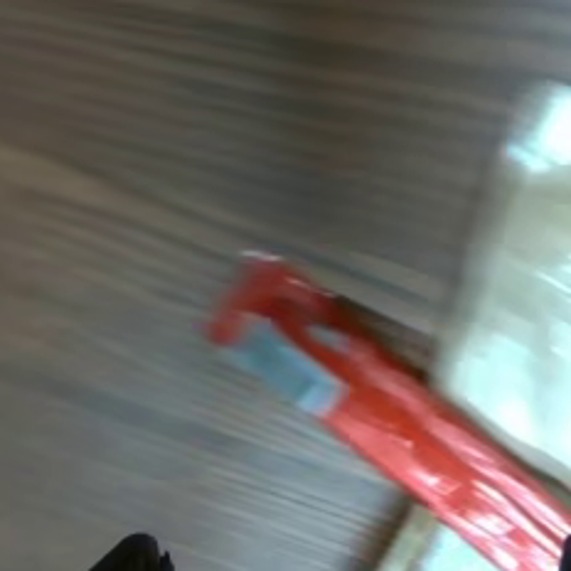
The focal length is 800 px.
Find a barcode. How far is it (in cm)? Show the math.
Pixel: (264, 353)
Edge pixels: (241, 334), (333, 404)
Size in pixels = sqrt((333 - 241)**2 + (404 - 334)**2) = 116 px
Actual size ~ 3.4 cm
Depth = focal length * actual size / size in pixels = 800 * 3.4 / 116 = 23.4 cm
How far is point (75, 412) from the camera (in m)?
0.255
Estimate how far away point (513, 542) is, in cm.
23.8
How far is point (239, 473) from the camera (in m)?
0.259
